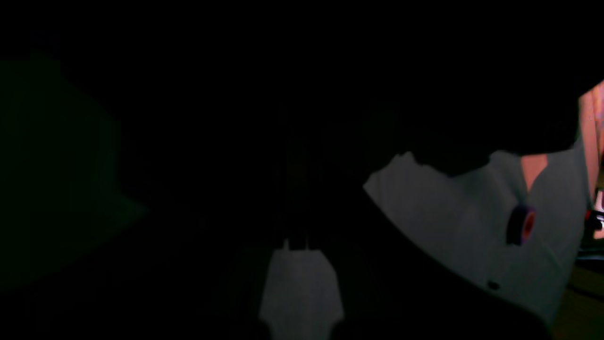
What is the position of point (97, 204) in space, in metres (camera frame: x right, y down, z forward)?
(-0.075, 0.012, 0.094)

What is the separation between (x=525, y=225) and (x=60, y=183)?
0.462 meters

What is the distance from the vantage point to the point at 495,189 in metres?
0.295

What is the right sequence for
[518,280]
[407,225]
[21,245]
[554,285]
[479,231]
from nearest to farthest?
[21,245] → [407,225] → [479,231] → [518,280] → [554,285]

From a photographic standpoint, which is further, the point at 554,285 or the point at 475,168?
the point at 554,285

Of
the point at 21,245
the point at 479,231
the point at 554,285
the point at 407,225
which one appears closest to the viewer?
the point at 21,245

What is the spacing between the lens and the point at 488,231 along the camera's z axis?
304 mm

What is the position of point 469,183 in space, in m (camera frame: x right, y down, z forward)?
(0.163, 0.013, 0.252)

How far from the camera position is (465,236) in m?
0.269

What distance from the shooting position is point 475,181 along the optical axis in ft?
0.853

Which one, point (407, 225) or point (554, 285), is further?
point (554, 285)

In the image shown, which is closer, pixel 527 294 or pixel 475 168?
pixel 475 168

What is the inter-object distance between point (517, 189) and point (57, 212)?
442 millimetres

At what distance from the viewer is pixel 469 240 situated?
0.276m

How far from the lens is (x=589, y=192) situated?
0.636 meters

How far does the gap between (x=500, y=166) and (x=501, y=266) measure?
0.159 m

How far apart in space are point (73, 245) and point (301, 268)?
4.04 inches

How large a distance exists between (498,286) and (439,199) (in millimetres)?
245

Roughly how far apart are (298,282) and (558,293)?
0.795 meters

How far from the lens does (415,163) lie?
0.194 m

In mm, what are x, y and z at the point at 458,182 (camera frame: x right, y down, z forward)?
(144, 11, 239)

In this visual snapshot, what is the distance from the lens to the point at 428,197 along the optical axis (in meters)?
0.213

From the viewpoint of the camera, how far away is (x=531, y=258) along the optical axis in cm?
43.4
